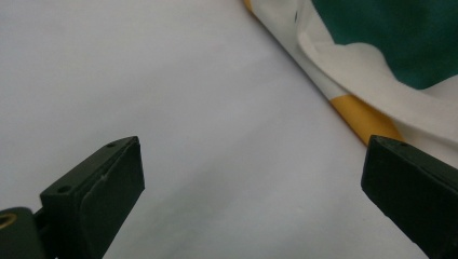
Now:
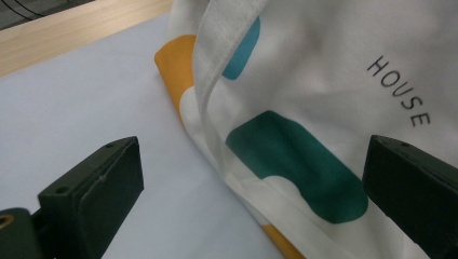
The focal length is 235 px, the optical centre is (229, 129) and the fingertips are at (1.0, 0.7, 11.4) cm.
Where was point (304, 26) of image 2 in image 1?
out of view
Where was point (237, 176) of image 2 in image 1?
[312, 37]
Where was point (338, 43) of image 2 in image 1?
out of view
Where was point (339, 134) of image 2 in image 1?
out of view
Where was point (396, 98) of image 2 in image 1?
out of view
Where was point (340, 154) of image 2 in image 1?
out of view
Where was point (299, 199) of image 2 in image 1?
[383, 66]
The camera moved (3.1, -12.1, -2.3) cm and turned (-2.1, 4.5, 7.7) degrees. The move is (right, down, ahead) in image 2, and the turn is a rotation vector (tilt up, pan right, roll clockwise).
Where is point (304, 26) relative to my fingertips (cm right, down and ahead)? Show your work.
In image 1: out of view, so can't triangulate
Depth by eye ≈ 13.2 cm
Right of the camera = (x − centre x) × depth / focal length = (304 − 229) × 13.2 / 235 = 4.2 cm
Down from the camera = (y − centre y) × depth / focal length = (26 − 129) × 13.2 / 235 = -5.8 cm
From the fingertips = (right, down, depth) − fingertips = (4.2, -5.8, 13.2) − (1.0, 0.7, 11.4) = (3.2, -6.5, 1.8) cm
Between the fingers? no
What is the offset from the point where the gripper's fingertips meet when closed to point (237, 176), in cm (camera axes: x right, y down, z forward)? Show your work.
In image 1: (312, 37)
Lens distortion: small
Corrected for the turn = (312, 37) rotated by (2.1, -4.5, -7.7) degrees = (280, 20)
Parallax in y = 20 − 176 = -156 px
Pixels from centre = 20 − 129 = -109 px
Depth = (focal length × move down − pixels from centre × move ahead) / parallax = (235 × (-12.1) − (-109) × (-2.3)) / (-156) = (-2843.5 − 250.7) / (-156) = -3094.2 / (-156) = 19.8 cm
Right of the camera = (x − centre x) × depth / focal length = (237 − 229) × 19.8 / 235 = 0.7 cm
Down from the camera = (y − centre y) × depth / focal length = (176 − 129) × 19.8 / 235 = 4.0 cm
From the fingertips = (right, down, depth) − fingertips = (0.7, 4.0, 19.8) − (1.0, 0.7, 11.4) = (-0.3, 3.3, 8.4) cm
Between the fingers? no
